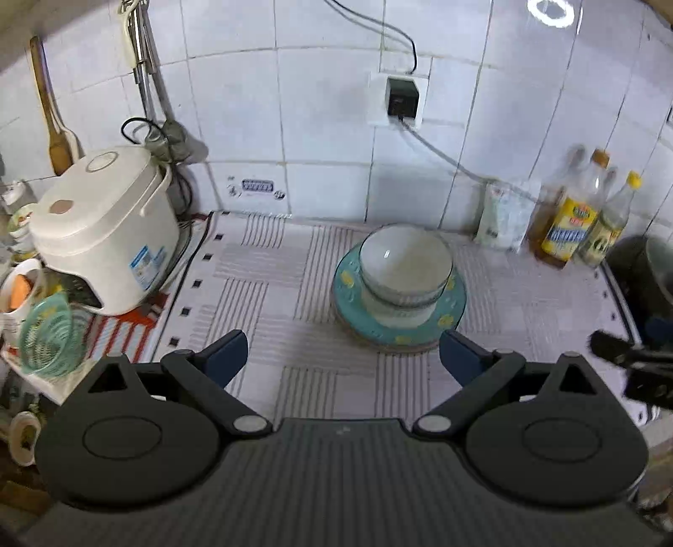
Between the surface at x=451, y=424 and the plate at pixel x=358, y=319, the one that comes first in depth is the surface at x=451, y=424.
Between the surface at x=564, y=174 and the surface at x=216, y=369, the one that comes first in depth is the surface at x=216, y=369.
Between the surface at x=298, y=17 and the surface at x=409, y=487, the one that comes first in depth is the surface at x=409, y=487.
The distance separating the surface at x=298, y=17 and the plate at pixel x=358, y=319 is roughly 0.434 m.
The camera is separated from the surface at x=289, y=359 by 0.424 m.
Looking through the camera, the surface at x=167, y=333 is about 0.436 m away.
